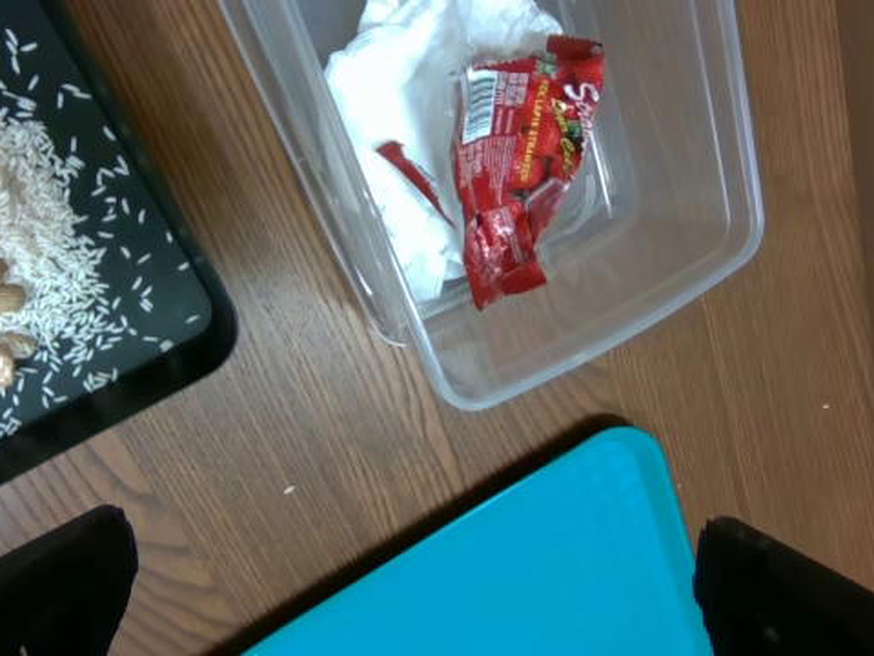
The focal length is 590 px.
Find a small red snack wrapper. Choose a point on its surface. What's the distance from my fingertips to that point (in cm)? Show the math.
Where the fingertips would meet: pixel (412, 539), depth ≈ 9.5 cm
Small red snack wrapper: pixel (530, 97), depth ≈ 26.7 cm
Forward = object depth − fingertip depth = 26.7 − 9.5 = 17.2 cm
Right of the fingertips ≈ 5.2 cm
Down from the fingertips ≈ -13.9 cm
Total distance = √(forward² + right² + down²) = √(17.2² + 5.2² + (-13.9)²) = 22.7 cm
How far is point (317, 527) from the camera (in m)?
0.353
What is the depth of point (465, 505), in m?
0.387
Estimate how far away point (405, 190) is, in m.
0.298
